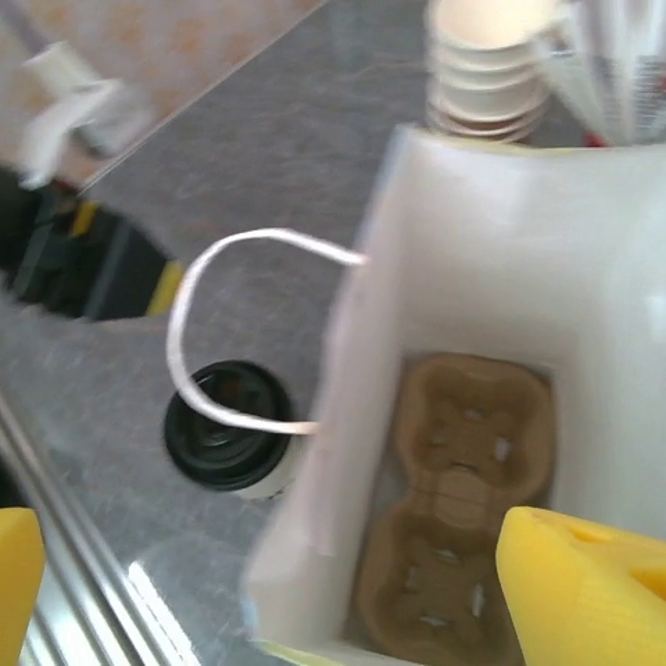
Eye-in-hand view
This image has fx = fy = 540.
With x growing to the right, is centre_x minus the bag located at (484, 236)'s x less than zero? Answer: Yes.
If the image were spun half a turn in its own plane, would the coffee located at (226, 444) lie to the left or right of the brown cup carrier located at (457, 514)? Answer: Right.
Consider two statements: the brown cup carrier located at (457, 514) is to the right of the coffee located at (226, 444), and the brown cup carrier located at (457, 514) is to the left of the coffee located at (226, 444). Which statement holds, the second claim or the first claim? Answer: The first claim.
